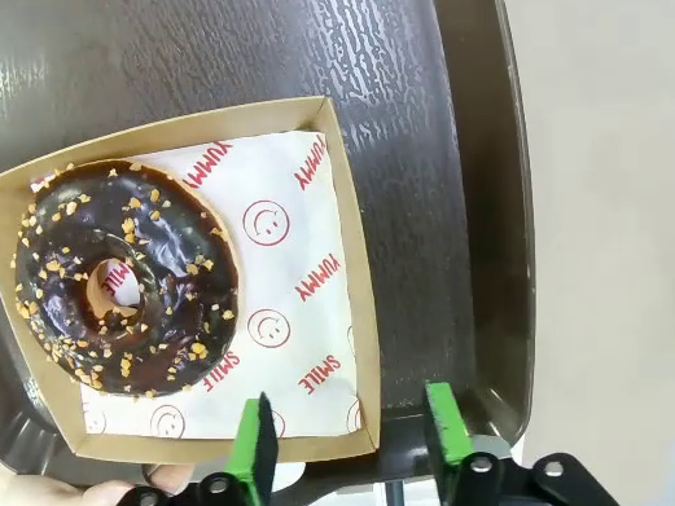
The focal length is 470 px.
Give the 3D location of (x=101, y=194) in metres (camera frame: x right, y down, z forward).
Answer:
(-0.076, -0.020, 0.139)

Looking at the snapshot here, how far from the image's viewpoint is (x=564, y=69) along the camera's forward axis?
1.180 feet

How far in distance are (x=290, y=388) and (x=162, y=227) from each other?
0.260ft

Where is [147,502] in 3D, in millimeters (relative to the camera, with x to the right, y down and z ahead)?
(-43, 56, 90)

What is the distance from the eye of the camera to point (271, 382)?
0.567 ft

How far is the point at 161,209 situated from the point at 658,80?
0.450 m

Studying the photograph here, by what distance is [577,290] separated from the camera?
1.375 ft

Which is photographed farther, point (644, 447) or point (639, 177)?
point (644, 447)

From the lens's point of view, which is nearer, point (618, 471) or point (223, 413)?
point (223, 413)

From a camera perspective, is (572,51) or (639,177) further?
(639,177)

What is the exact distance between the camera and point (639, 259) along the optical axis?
408 mm

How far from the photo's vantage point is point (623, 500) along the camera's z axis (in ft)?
1.667

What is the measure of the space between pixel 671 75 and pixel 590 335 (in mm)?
278

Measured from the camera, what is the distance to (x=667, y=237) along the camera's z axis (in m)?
0.400

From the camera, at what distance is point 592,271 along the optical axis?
413 millimetres

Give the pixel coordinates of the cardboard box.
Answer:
[360, 328]

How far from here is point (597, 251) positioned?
407mm

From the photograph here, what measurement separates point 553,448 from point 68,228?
1.759 ft
